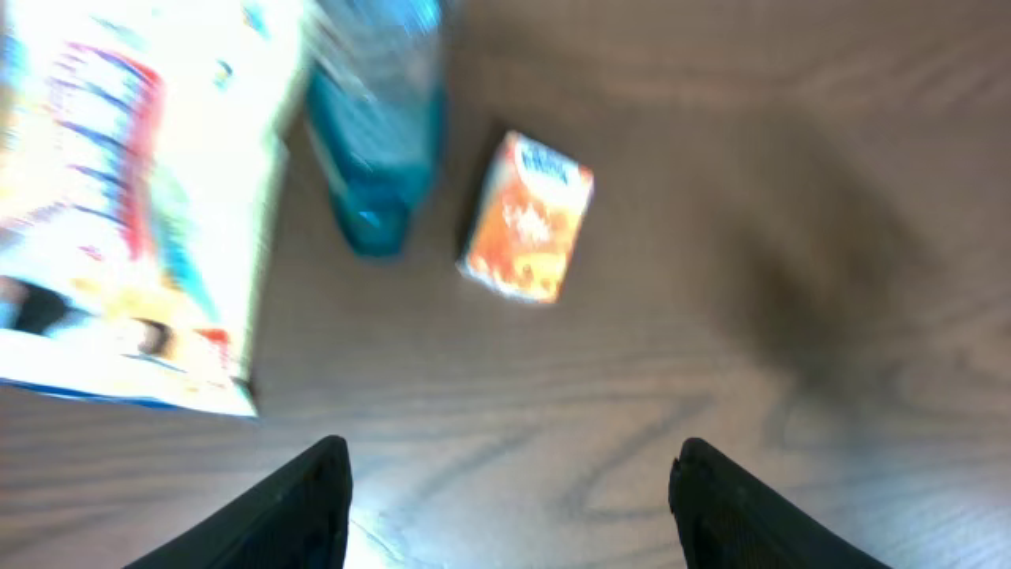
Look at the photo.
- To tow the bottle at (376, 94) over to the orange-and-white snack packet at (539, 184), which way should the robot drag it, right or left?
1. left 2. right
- 2
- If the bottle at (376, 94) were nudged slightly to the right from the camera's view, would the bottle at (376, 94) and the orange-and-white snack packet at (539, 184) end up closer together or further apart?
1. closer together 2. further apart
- 1
